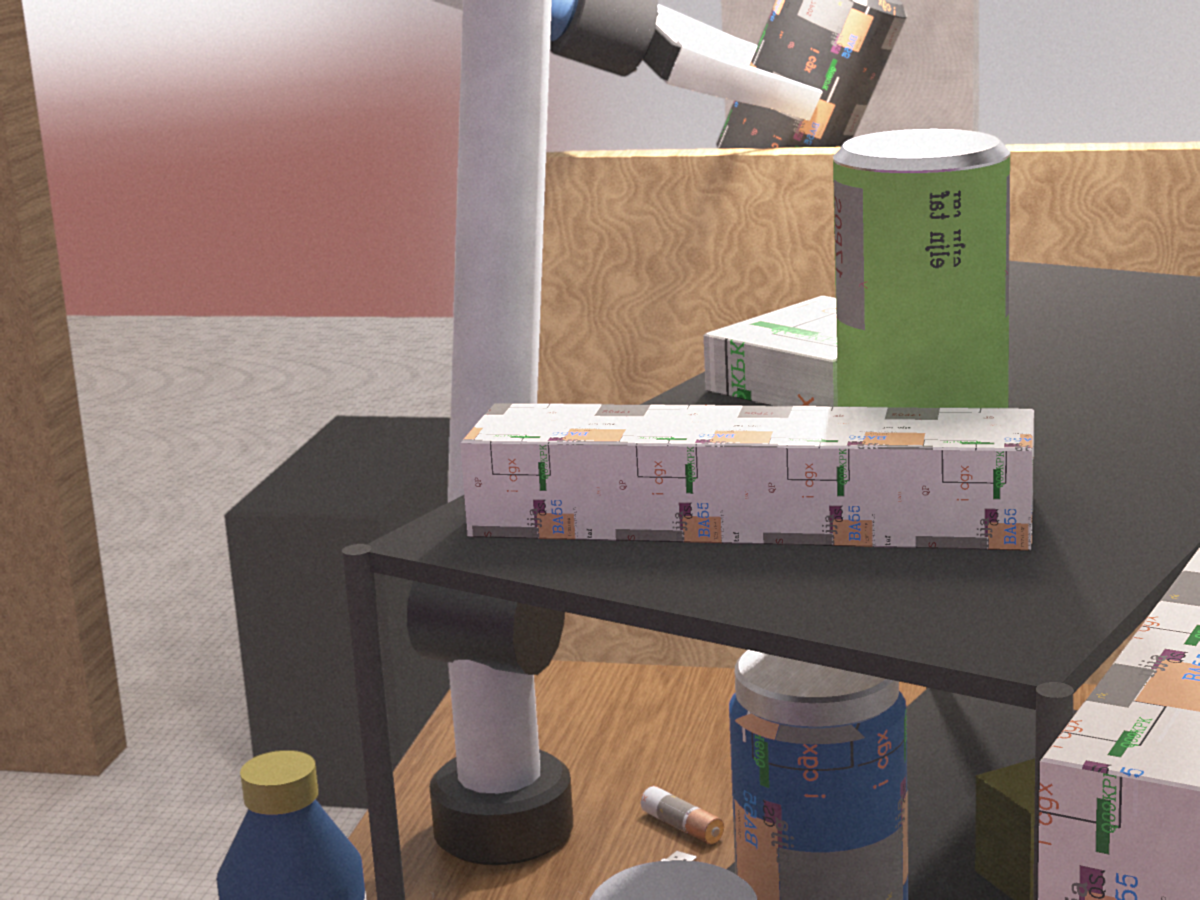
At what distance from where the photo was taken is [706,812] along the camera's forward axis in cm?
105.9

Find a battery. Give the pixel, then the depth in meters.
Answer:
[682,815], 1.061 meters

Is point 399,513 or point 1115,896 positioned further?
point 399,513

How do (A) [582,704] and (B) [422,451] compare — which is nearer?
(A) [582,704]

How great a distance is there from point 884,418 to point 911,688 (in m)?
0.52

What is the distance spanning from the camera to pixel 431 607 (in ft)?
3.35

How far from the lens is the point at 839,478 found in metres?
0.71

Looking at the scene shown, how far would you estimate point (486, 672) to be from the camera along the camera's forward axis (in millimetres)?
1025

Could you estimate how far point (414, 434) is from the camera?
124.90 inches

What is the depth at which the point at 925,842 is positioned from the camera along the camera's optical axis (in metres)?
1.03

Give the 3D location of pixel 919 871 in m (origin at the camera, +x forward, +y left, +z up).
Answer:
(1.003, -0.156, -0.206)

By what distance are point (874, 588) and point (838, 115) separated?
695 mm

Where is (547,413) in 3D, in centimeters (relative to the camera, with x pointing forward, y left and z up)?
(75.9, 1.9, 1.4)

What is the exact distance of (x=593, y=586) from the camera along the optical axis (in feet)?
2.28

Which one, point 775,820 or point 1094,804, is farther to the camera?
point 775,820

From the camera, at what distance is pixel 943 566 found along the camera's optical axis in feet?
2.28

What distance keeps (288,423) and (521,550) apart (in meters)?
4.16

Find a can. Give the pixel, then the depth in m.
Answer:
(922, 270), 0.754 m

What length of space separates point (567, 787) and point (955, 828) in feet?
0.65
